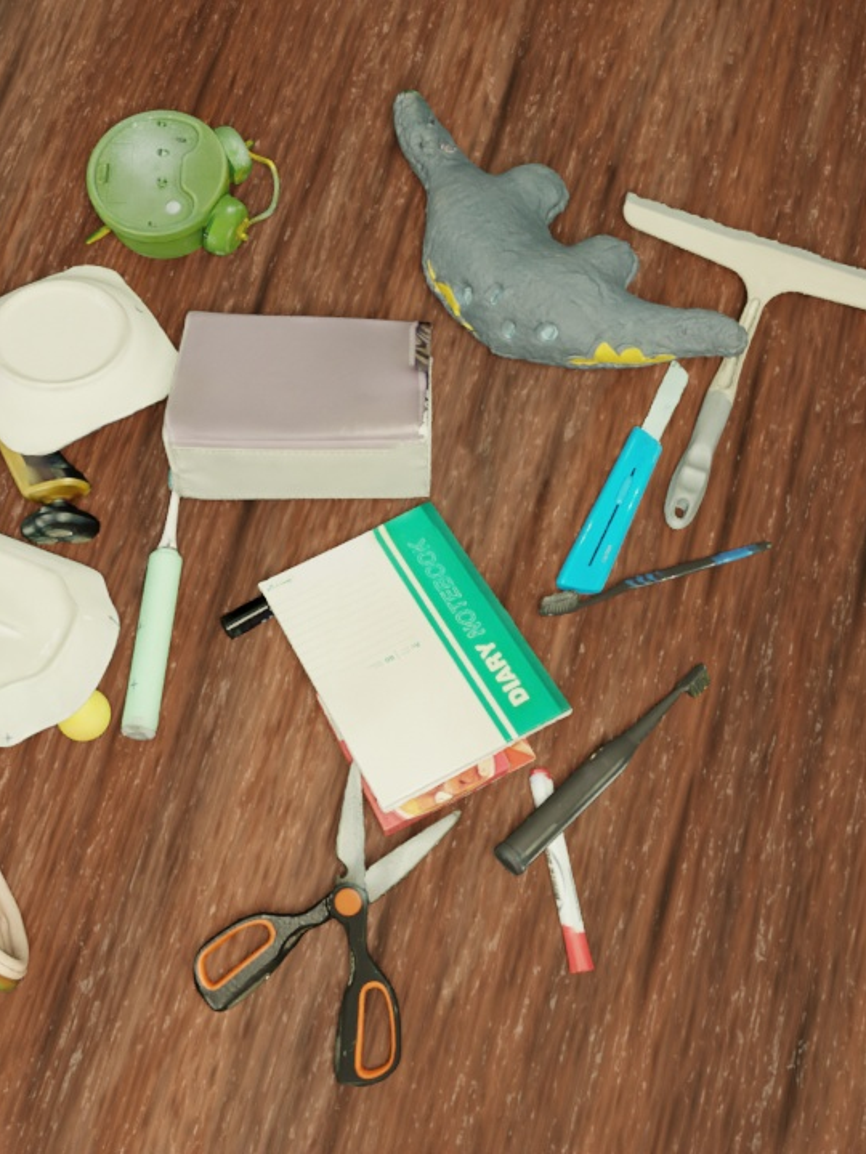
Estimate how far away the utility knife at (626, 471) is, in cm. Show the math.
Edges: (683, 369), (575, 592)
Real size across the view ≈ 19.1 cm
Size in the image = sqrt((683 - 575)^2 + (592 - 369)^2) = 248 px
Focal length ≈ 1470 px
Depth = focal length * real size / size in the image = 1470 * 19.1 / 248 = 113.2 cm
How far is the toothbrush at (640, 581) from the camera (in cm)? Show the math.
Edges: (538, 608), (768, 549)
Real size across the view ≈ 17.7 cm
Size in the image = sqrt((768 - 538)^2 + (608 - 549)^2) = 237 px
Depth = focal length * real size / size in the image = 1470 * 17.7 / 237 = 109.8 cm
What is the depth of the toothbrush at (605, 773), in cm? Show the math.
Edges: (503, 865), (704, 664)
Real size across the view ≈ 20.4 cm
Size in the image = sqrt((704 - 503)^2 + (865 - 664)^2) = 284 px
Depth = focal length * real size / size in the image = 1470 * 20.4 / 284 = 105.6 cm
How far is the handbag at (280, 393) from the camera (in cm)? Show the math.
Edges: (165, 405), (431, 405)
Real size across the view ≈ 20.4 cm
Size in the image = 431 - 165 = 266 px
Depth = focal length * real size / size in the image = 1470 * 20.4 / 266 = 112.7 cm
